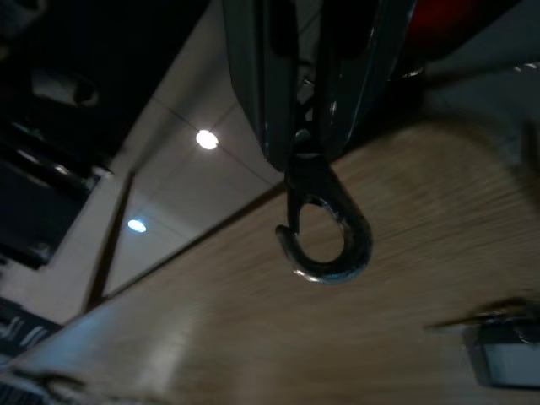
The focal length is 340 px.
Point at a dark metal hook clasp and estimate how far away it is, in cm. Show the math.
Pixel: (312, 181)
Edge pixels: (285, 176), (351, 278)
Apparent size = sqrt((351 - 285)^2 + (278 - 176)^2) = 121 px
True size: about 3.2 cm
Depth = focal length * true size / apparent size = 340 * 3.2 / 121 = 9.0 cm
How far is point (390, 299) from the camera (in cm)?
18.5
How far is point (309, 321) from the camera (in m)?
0.225
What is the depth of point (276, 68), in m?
0.071
